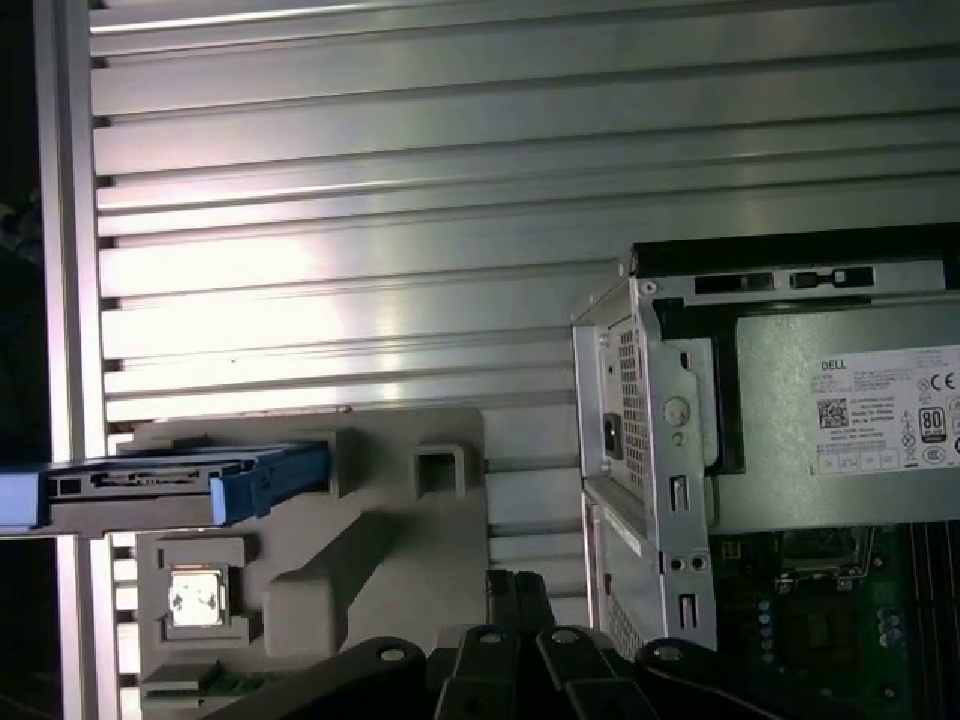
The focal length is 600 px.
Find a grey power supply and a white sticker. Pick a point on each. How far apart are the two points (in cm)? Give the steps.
Grey power supply: at (840, 452), depth: about 20.5 cm
White sticker: at (885, 413), depth: about 20.5 cm
Difference in the image plane: about 2.1 cm
Depth difference = 20.5 - 20.5 = 0.0 cm
Distance = sqrt(difference in the image plane^2 + depth difference^2) = sqrt(2.1^2 + 0.0^2) = 2.1 cm
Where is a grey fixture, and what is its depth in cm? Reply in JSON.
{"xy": [377, 542], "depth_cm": 34.1}
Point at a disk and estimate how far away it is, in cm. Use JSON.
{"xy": [167, 486], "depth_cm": 21.6}
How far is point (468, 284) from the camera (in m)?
0.372
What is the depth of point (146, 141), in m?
0.382
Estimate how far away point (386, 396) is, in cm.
37.1
